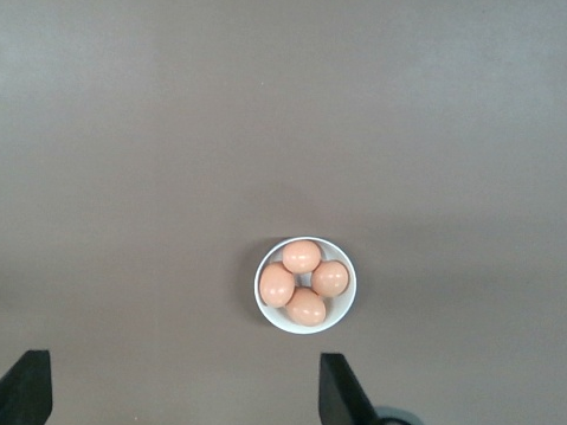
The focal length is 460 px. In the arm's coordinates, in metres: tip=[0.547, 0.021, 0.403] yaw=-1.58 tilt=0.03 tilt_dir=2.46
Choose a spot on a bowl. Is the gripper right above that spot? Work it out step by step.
Bowl: pixel (339, 306)
Going straight down, the gripper lands at: (214, 197)
Offset right in the image ≈ 0.148 m
Offset up in the image ≈ -0.127 m
Image right, in the arm's axes = (cos(yaw), sin(yaw)) = (cos(-1.58), sin(-1.58)) = (-0.009, -1.000)
Image up, in the arm's axes = (-sin(yaw), cos(yaw)) = (1.000, -0.009)
Move = offset right × image right + offset up × image up = 0.148 × (-0.009, -1.000) + (-0.127) × (1.000, -0.009) = (-0.128, -0.147) m
New position = tip + move = (0.547, 0.021) + (-0.128, -0.147) = (0.419, -0.126) m
Distance to move = √((-0.128)² + (-0.147)²) = 0.195 m
Lined up (within 0.02 m)? 0.195 ≥ 0.02, so no
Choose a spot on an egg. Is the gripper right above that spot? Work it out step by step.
Egg: pixel (307, 309)
Going straight down, the gripper lands at: (214, 197)
Offset right in the image ≈ 0.107 m
Offset up in the image ≈ -0.124 m
Image right, in the arm's axes = (cos(yaw), sin(yaw)) = (cos(-1.58), sin(-1.58)) = (-0.009, -1.000)
Image up, in the arm's axes = (-sin(yaw), cos(yaw)) = (1.000, -0.009)
Move = offset right × image right + offset up × image up = 0.107 × (-0.009, -1.000) + (-0.124) × (1.000, -0.009) = (-0.125, -0.106) m
New position = tip + move = (0.547, 0.021) + (-0.125, -0.106) = (0.422, -0.085) m
Distance to move = √((-0.125)² + (-0.106)²) = 0.164 m
Lined up (within 0.02 m)? 0.164 ≥ 0.02, so no
